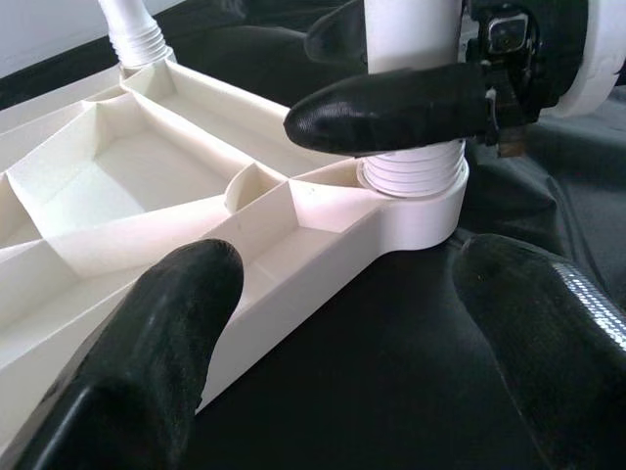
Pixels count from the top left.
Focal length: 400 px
How far is pixel [287, 288] from pixel [397, 318] (cm)?
Answer: 5.8 centimetres
Which one is more distant from the lens: pixel [332, 196] or pixel [154, 80]?
Answer: pixel [154, 80]
What's the camera's distance to pixel [287, 288] (cm)?
Answer: 17.6 centimetres
Is distance camera to pixel [550, 296] smaller than 3.5 centimetres? Return a boolean.
Answer: false
Estimate the distance that separates pixel [332, 196] and pixel [47, 97]. Answer in cm.
Answer: 25.5 centimetres
How far is pixel [397, 318] from where the picture was taken (cm)?
Answer: 19.4 centimetres
Which has the lower depth value, pixel [435, 289] or pixel [47, 97]?
Answer: pixel [435, 289]
